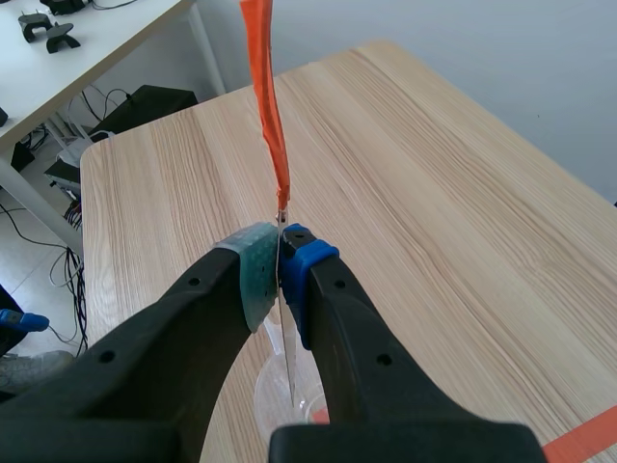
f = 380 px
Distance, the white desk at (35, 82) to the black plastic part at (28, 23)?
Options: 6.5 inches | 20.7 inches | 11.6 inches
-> 11.6 inches
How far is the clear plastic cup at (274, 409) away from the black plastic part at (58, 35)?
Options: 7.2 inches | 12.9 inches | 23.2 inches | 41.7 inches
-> 41.7 inches
